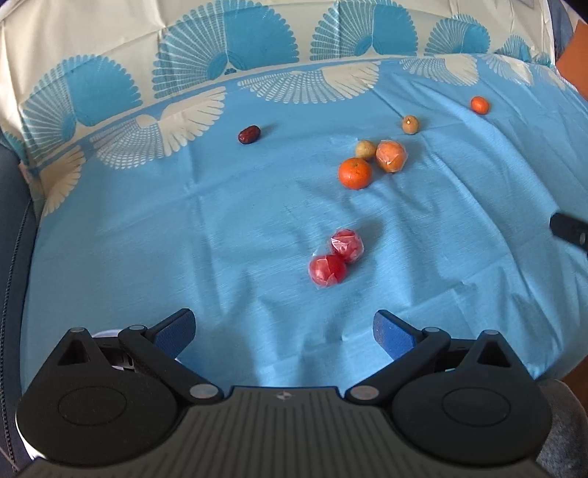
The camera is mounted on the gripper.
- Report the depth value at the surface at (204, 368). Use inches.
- 8.7 inches
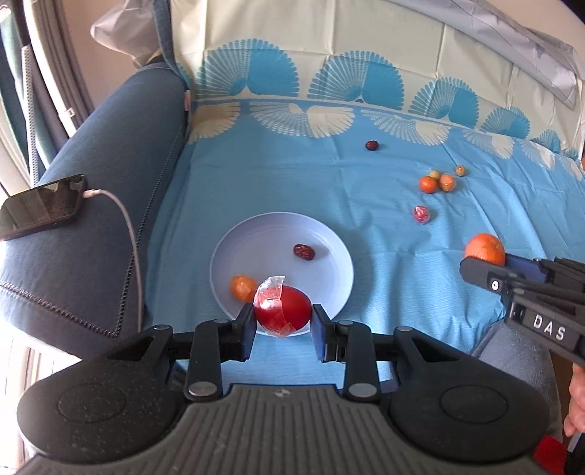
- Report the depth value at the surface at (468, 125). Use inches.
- 26.7 inches
